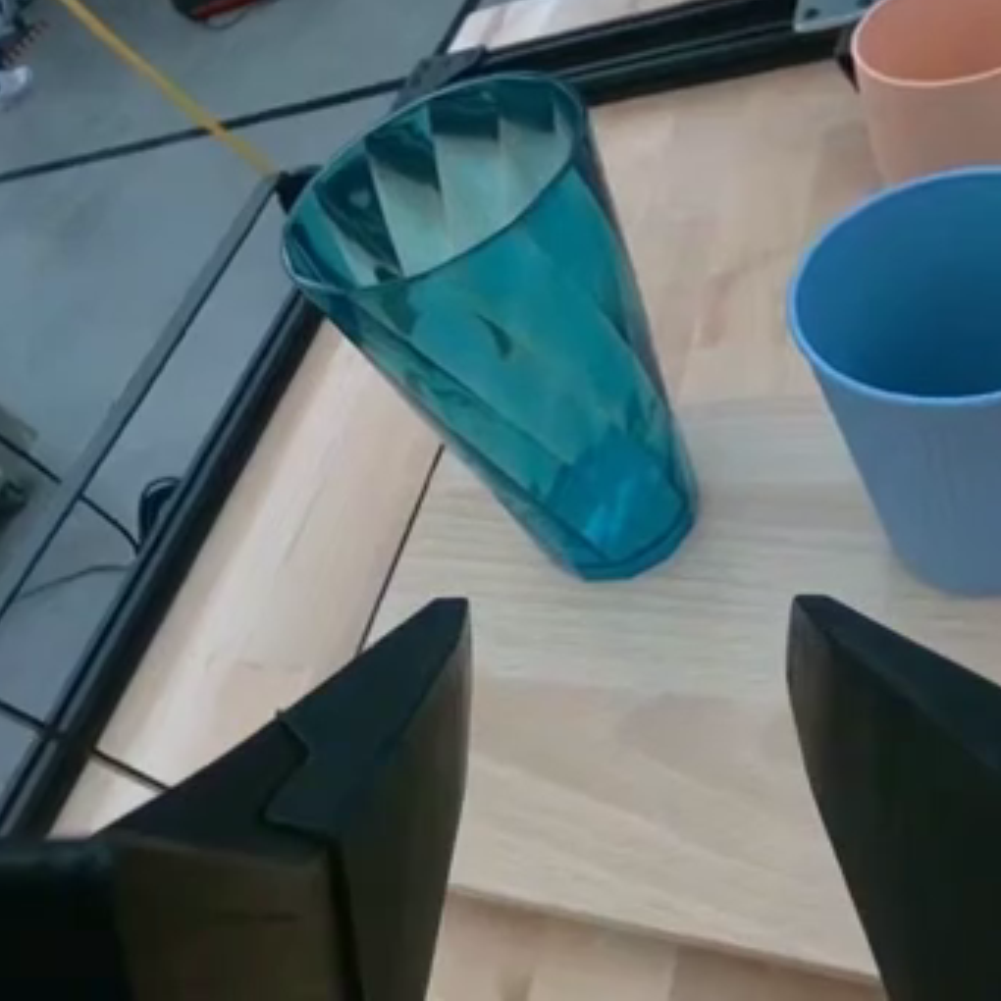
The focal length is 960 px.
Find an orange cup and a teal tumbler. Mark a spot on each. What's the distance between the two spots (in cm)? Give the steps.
Orange cup: pixel (973, 33), depth ≈ 37.1 cm
Teal tumbler: pixel (569, 428), depth ≈ 27.9 cm
Offset in the image plane ≈ 22.7 cm
Depth offset = 37.1 − 27.9 = 9.2 cm
Total distance = √(offset in the image plane² + depth offset²) = √(22.7² + 9.2²) = 24.5 cm
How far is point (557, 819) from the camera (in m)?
0.29
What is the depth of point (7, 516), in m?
2.12
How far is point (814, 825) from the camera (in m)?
0.27
